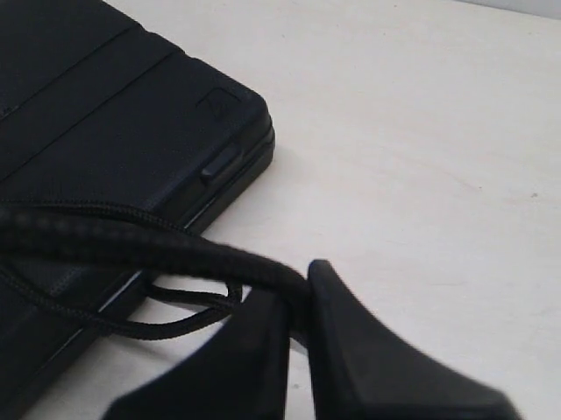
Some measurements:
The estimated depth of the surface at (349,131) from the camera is 0.31 metres.
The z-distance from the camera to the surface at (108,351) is 0.24 metres.
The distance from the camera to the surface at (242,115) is 0.24 metres.
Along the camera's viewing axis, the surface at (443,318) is 0.24 metres out.
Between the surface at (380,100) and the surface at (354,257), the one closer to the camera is the surface at (354,257).
